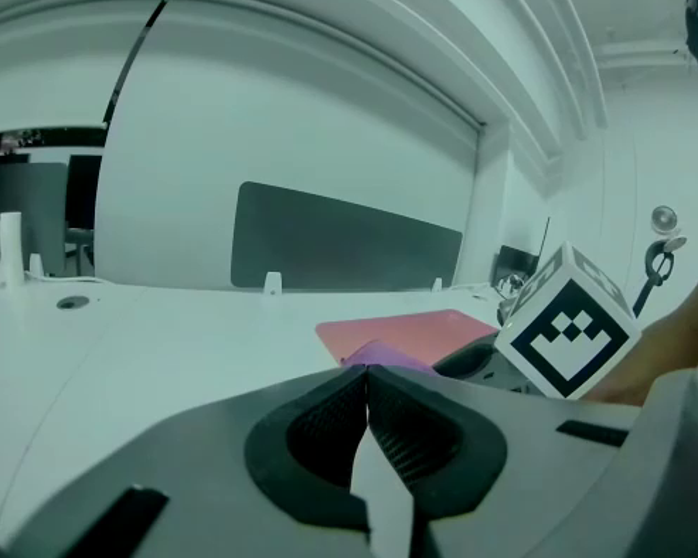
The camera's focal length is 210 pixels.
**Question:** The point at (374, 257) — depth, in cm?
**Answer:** ~60.9 centimeters

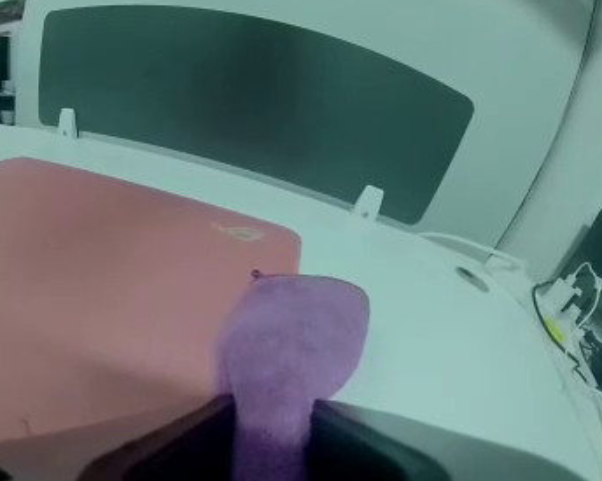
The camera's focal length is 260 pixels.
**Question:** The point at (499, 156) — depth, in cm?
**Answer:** ~65.1 centimeters

